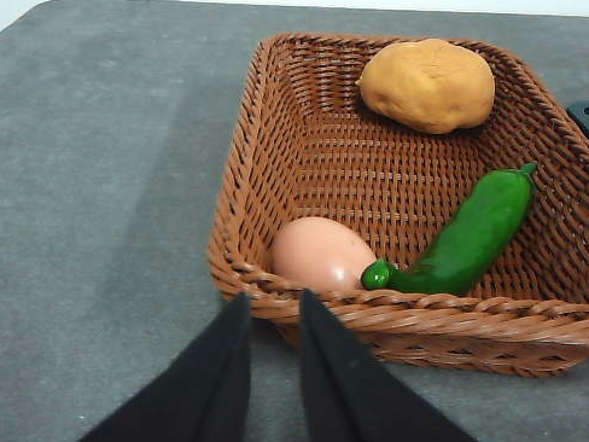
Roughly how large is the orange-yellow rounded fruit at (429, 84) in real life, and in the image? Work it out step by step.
Real span: about 9.0 cm
Opposite edges: (369, 62), (491, 107)
Apparent span = sqrt((491 - 369)^2 + (107 - 62)^2) = 130 px
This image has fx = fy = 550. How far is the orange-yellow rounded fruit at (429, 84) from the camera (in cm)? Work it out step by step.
Distance = focal length * real span / apparent span = 550 * 9.0 / 130 = 38.1 cm
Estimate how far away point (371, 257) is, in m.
0.246
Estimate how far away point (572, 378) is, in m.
0.250
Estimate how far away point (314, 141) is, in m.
0.396
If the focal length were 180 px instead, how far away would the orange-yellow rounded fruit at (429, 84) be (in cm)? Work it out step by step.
Distance = focal length * real span / apparent span = 180 * 9.0 / 130 = 12.5 cm
